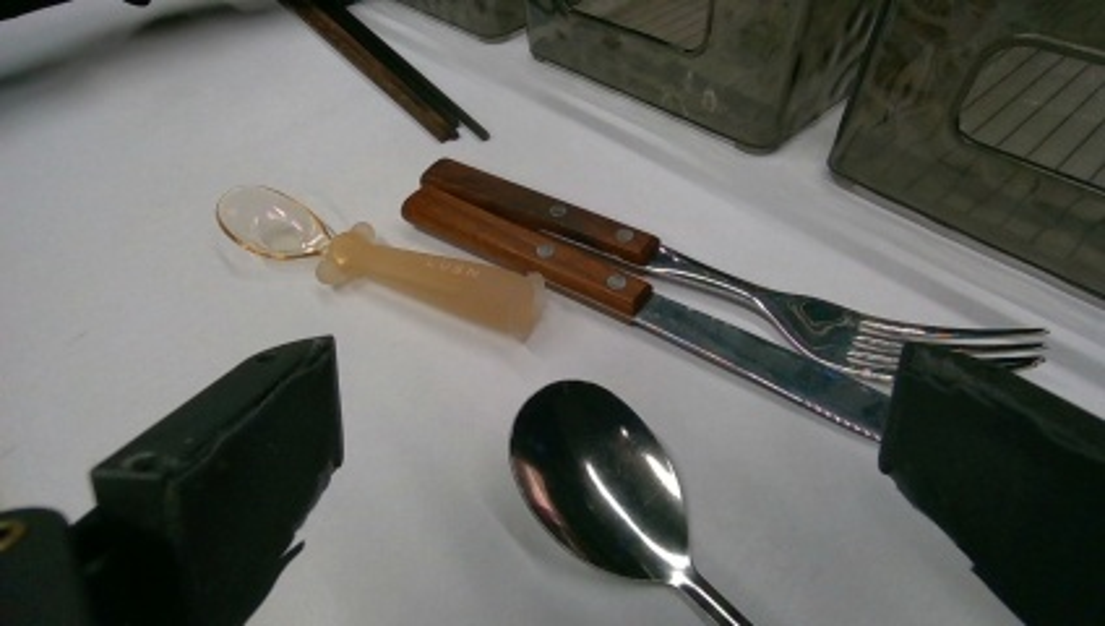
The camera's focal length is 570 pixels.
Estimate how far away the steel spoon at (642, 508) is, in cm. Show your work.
True span ≈ 2.9 cm
Endpoints: (582, 559), (678, 479)
Span in pixels = √((678 - 582)² + (559 - 479)²) = 125 px
Distance = focal length · true span / span in pixels = 570 · 2.9 / 125 = 13.2 cm
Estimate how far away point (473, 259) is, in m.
0.198
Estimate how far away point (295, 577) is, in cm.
13.3
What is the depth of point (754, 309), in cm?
17.4
